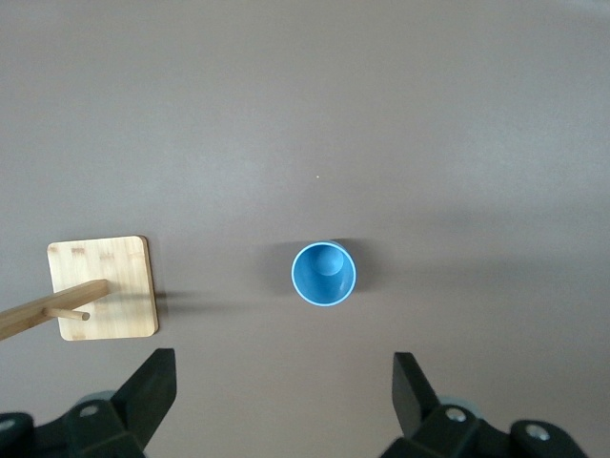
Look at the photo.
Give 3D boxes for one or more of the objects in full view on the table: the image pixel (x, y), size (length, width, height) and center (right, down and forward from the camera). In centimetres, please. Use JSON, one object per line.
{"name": "blue cup", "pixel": [324, 274], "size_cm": [8.2, 7.1, 8.2], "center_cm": [2.8, 5.8, 51.3]}

